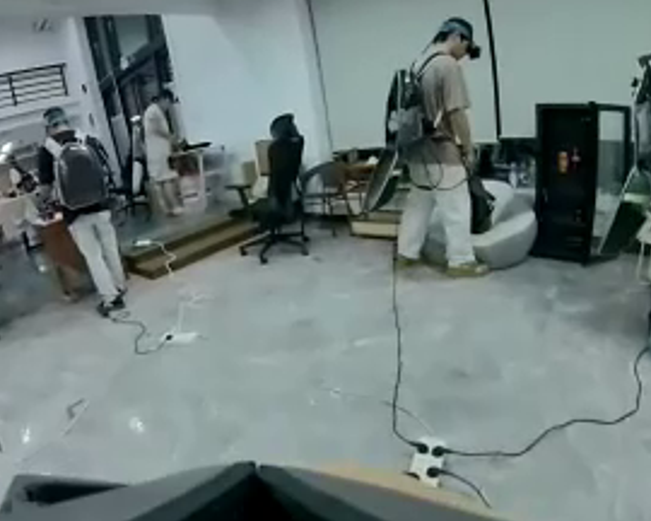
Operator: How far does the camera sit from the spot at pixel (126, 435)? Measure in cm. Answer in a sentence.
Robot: The camera is separated from the spot at pixel (126, 435) by 122 cm.
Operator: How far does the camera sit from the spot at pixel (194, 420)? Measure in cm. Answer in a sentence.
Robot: The camera is separated from the spot at pixel (194, 420) by 130 cm.
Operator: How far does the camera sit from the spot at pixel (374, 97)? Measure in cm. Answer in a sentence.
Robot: The camera is separated from the spot at pixel (374, 97) by 335 cm.
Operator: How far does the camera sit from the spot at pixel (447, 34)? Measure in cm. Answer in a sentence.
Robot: The camera is separated from the spot at pixel (447, 34) by 194 cm.
